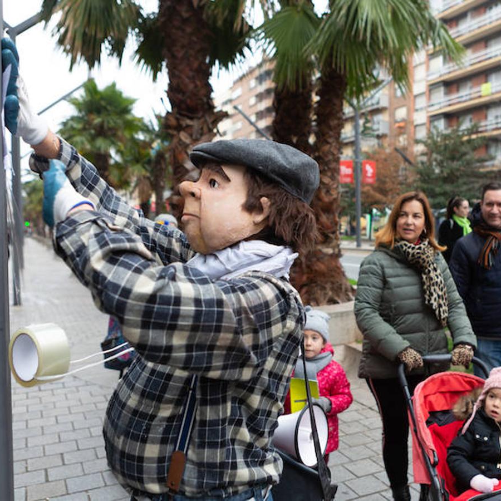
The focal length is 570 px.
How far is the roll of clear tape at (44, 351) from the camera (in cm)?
118.8
